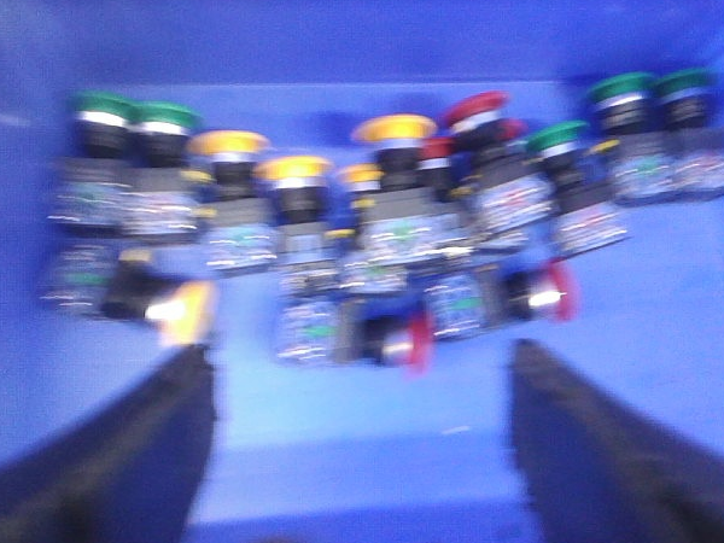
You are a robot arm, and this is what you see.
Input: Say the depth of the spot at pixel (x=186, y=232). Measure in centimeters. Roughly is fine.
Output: Close to 32 centimeters.
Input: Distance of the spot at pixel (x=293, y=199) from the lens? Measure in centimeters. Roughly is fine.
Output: Approximately 32 centimeters.
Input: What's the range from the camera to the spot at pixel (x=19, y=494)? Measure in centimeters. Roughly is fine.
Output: It's 6 centimeters away.
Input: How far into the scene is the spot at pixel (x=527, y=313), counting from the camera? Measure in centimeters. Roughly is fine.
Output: The depth is 33 centimeters.
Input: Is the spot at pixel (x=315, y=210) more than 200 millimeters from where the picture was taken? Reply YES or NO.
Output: YES.
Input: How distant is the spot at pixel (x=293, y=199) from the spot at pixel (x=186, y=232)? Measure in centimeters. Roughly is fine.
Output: Close to 6 centimeters.
